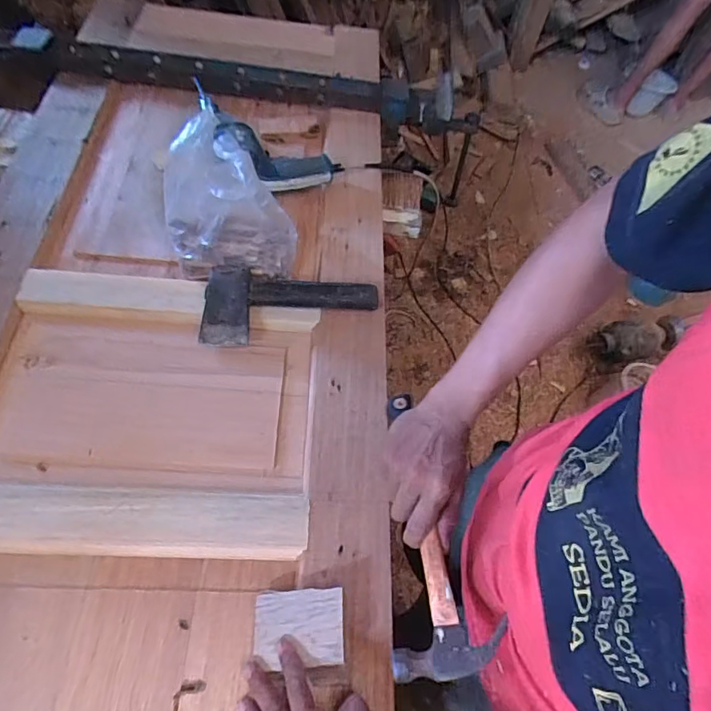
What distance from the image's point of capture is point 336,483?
608 mm

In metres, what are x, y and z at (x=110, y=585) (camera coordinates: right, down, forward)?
(-0.262, 0.247, 0.537)

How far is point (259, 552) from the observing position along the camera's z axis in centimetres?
56.2

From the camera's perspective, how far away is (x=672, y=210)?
0.320 meters

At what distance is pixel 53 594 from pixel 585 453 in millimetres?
542

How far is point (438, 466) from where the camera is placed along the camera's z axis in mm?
470

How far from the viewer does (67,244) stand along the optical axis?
2.538 feet

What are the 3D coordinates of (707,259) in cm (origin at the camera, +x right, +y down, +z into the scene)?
(24.4, -6.6, 34.8)

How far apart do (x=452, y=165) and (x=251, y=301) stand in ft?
6.472

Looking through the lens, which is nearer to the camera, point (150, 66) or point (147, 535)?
point (147, 535)

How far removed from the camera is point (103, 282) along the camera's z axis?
73.2cm

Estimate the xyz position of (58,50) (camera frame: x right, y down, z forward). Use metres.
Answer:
(-0.585, -0.602, 0.989)

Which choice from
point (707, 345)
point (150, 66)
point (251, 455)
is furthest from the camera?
point (150, 66)

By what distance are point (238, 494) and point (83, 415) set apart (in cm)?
22.5

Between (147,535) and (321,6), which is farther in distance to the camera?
(321,6)

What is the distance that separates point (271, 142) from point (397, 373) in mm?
933

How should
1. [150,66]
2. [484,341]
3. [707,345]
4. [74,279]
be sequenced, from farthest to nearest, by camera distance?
[150,66], [74,279], [484,341], [707,345]

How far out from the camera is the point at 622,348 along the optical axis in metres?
1.748

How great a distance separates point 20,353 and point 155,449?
235 millimetres

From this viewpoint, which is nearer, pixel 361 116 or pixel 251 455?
pixel 251 455

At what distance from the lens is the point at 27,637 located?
0.507 meters

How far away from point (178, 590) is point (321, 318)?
1.279ft

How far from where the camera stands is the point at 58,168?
2.726 feet
